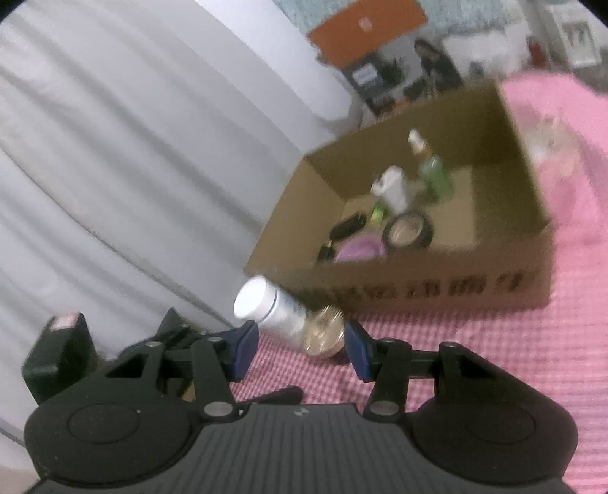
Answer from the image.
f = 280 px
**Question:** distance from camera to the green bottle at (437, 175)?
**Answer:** 12.0 inches

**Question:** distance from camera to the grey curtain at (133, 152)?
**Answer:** 40.7 inches

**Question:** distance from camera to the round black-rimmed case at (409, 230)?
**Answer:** 13.6 inches

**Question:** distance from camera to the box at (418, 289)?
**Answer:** 8.9 inches

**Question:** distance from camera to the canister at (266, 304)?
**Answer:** 11.8 inches

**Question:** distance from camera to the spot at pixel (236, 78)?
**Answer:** 51.4 inches

